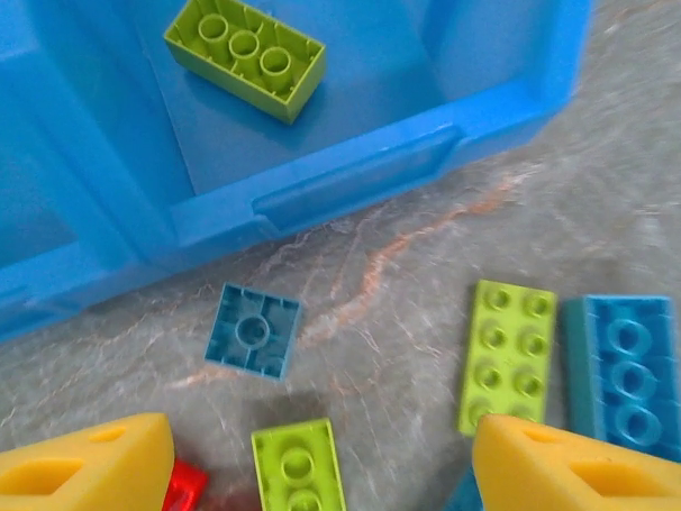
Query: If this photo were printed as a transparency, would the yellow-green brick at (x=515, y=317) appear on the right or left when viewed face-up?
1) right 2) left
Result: 1)
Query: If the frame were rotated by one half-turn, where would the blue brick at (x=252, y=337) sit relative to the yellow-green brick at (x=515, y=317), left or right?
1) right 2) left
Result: 1)
